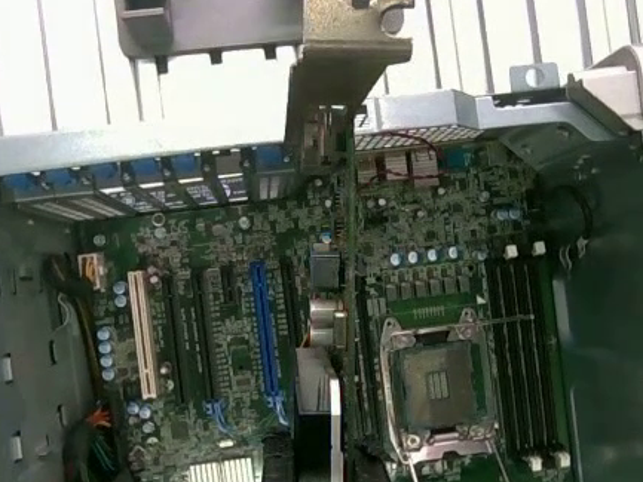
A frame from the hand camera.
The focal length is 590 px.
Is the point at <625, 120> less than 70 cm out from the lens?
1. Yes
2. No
1
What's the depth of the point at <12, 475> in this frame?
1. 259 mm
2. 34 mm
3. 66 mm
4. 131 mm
1
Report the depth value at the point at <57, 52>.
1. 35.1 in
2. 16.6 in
2
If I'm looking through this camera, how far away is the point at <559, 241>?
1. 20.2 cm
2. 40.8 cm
2
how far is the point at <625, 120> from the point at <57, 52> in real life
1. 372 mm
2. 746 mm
1
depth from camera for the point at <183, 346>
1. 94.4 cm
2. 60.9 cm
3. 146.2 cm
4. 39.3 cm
4
